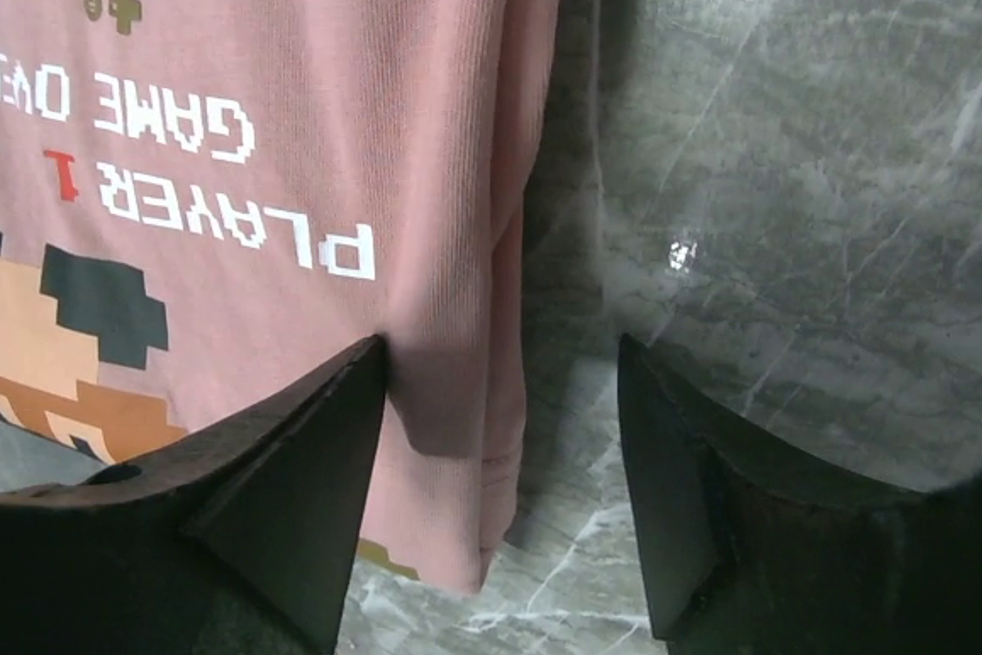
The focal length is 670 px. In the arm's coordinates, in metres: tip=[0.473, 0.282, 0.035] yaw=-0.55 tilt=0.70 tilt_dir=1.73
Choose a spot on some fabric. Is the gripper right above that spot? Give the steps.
Fabric: at (258, 83)
Spot straight below the gripper: (498, 354)
Error right in the picture ≈ -0.047 m
Error up in the picture ≈ 0.058 m
Picture right, in the arm's axes = (cos(yaw), sin(yaw)) = (cos(-0.55), sin(-0.55)) = (0.853, -0.523)
Picture up, in the arm's axes = (-sin(yaw), cos(yaw)) = (0.523, 0.853)
Move = error right * picture right + error up * picture up = -0.047 * (0.853, -0.523) + 0.058 * (0.523, 0.853) = (-0.010, 0.074) m
Target = tip + move = (0.473, 0.282) + (-0.010, 0.074) = (0.463, 0.356) m
Distance to move = sqrt((-0.010)^2 + 0.074^2) = 0.075 m
Lined up (within 0.02 m)? 0.075 >= 0.02, so no
